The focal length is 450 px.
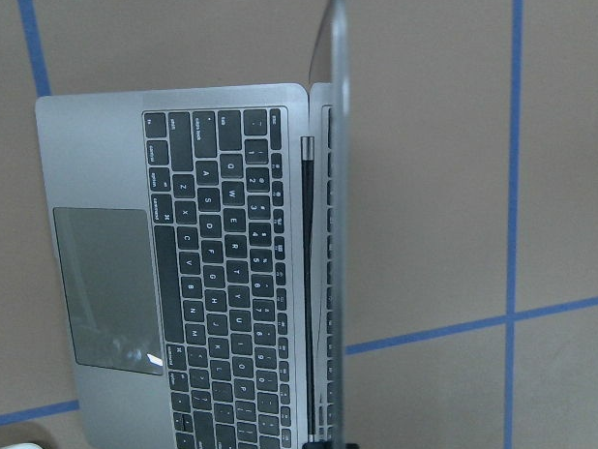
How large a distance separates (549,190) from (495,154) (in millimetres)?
71

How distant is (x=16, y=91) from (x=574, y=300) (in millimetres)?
557

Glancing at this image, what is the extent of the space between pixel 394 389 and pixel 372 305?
10.0 centimetres

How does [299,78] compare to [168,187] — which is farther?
[299,78]

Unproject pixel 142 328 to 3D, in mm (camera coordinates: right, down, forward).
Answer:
(-123, 82, 354)

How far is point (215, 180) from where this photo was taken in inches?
12.50

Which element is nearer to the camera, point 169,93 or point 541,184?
point 169,93

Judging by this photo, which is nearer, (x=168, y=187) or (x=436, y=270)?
(x=168, y=187)

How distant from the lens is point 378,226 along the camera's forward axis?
1.380 ft

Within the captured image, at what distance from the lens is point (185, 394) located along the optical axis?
1.186ft

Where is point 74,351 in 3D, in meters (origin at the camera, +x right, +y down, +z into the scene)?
(-0.184, 0.104, 0.367)

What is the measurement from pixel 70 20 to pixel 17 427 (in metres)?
0.34

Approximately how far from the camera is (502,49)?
15.78 inches

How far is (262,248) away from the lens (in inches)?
12.71

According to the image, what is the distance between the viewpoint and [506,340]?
0.47 meters

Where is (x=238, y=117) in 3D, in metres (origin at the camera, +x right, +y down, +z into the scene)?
(-0.041, -0.073, 0.306)

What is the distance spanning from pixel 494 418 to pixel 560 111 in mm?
333

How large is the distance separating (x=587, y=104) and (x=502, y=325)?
0.23m

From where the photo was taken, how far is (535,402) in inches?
19.77

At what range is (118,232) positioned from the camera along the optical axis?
338 mm

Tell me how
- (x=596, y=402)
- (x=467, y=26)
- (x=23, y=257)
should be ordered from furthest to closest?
(x=596, y=402), (x=467, y=26), (x=23, y=257)

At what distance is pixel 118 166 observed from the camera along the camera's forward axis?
327 mm

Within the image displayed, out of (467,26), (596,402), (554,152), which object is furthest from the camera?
(596,402)
